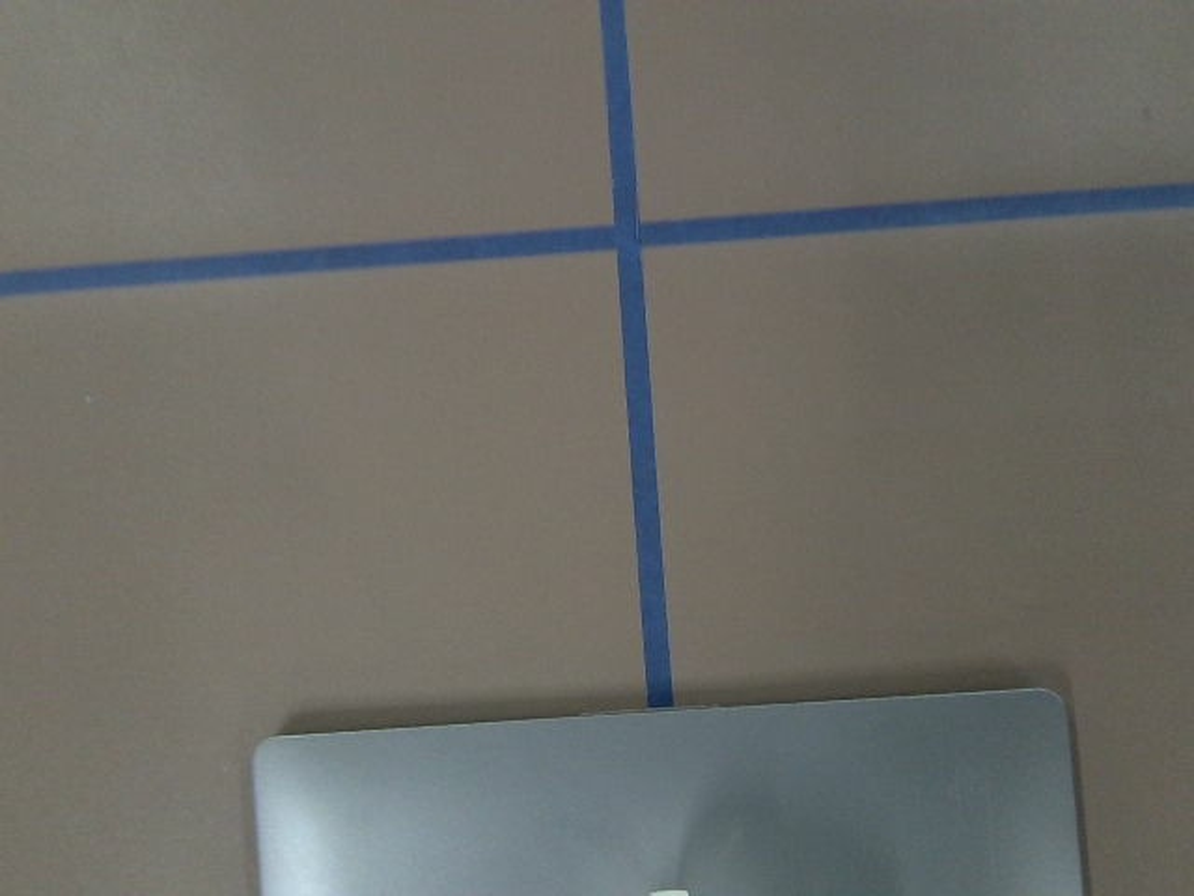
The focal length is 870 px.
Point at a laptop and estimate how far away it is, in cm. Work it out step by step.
Pixel: (939, 794)
Edges: (256, 792), (1073, 792)
Size in pixels = 1073 − 256 = 817 px
True size ≈ 33.5 cm
Distance = focal length × true size ÷ size in pixels = 870 × 33.5 ÷ 817 = 35.7 cm
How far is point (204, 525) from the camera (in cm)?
37.8
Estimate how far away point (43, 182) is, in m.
0.390
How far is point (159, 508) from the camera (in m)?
0.380
